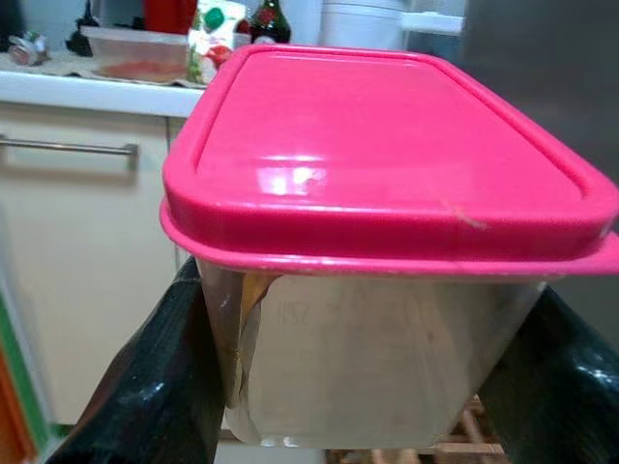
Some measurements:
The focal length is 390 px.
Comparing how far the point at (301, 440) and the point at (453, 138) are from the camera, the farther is the point at (301, 440).
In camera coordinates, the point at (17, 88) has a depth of twenty inches.
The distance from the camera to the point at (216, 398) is three inches.
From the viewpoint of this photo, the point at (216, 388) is three inches away.
